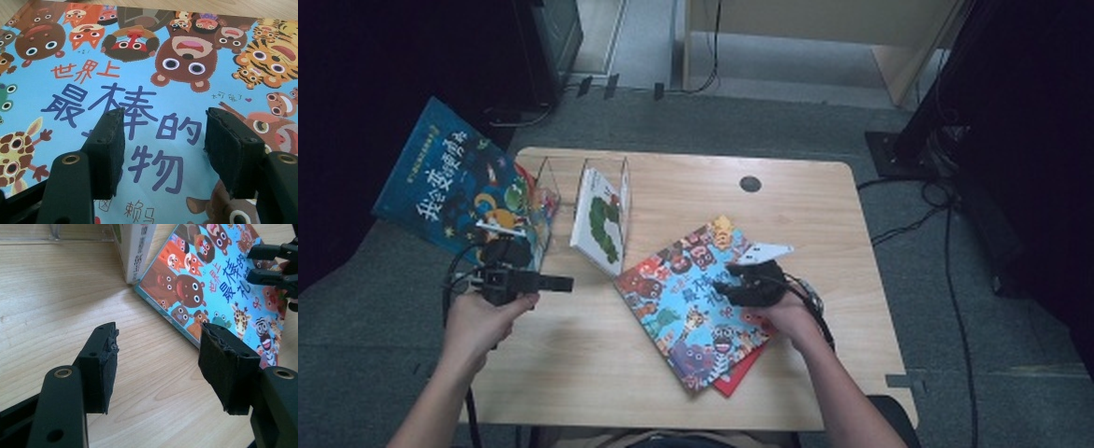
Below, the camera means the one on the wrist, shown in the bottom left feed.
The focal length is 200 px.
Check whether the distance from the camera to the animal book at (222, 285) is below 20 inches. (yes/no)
Yes.
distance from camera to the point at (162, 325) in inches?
Approximately 9.5 inches.
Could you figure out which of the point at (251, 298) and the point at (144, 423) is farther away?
The point at (251, 298).
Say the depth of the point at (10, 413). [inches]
Approximately 2.3 inches.
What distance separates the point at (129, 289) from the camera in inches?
Approximately 8.8 inches.
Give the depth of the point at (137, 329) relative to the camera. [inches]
Approximately 8.7 inches.
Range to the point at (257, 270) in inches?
Approximately 11.6 inches.
